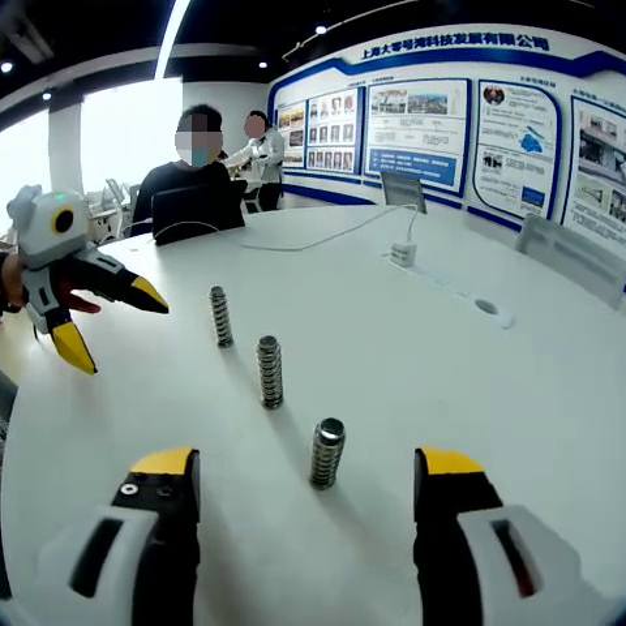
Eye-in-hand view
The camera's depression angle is 31°.
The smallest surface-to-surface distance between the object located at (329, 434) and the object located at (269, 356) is 6.1 cm.
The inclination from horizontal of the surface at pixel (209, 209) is 79°.
